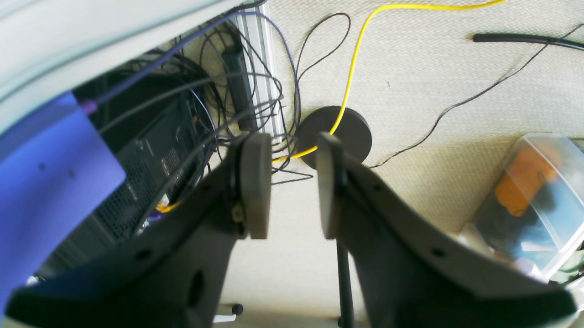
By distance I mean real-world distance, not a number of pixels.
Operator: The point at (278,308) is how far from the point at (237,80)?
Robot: They're about 144.3 cm apart.
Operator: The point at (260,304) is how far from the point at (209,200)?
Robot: They're about 168.5 cm apart.
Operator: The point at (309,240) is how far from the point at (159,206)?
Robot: They're about 68.2 cm apart.
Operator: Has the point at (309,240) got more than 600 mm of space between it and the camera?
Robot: yes
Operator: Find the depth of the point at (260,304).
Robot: Close to 152.7 cm.
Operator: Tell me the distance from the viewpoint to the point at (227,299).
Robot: 151.6 cm.
